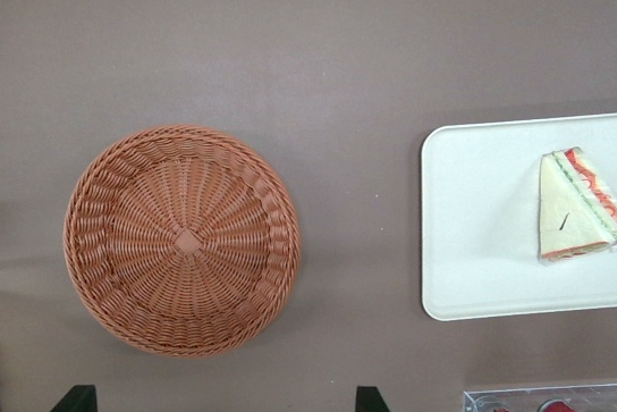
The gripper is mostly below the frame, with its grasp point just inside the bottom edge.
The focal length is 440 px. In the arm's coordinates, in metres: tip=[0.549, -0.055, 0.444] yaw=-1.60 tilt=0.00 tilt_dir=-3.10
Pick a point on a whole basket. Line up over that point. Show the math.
Whole basket: at (183, 234)
Spot straight below the gripper: (251, 238)
Gap right in the picture ≈ -0.091 m
Gap up in the picture ≈ 0.006 m
Picture right, in the arm's axes = (cos(yaw), sin(yaw)) = (cos(-1.60), sin(-1.60)) = (-0.029, -1.000)
Picture up, in the arm's axes = (-sin(yaw), cos(yaw)) = (1.000, -0.029)
Move = gap right * picture right + gap up * picture up = -0.091 * (-0.029, -1.000) + 0.006 * (1.000, -0.029) = (0.009, 0.091) m
Goal = tip + move = (0.549, -0.055) + (0.009, 0.091) = (0.558, 0.036) m
Distance to move = sqrt(0.009^2 + 0.091^2) = 0.091 m
Lined up to begin with (within 0.02 m)? 0.091 >= 0.02, so no
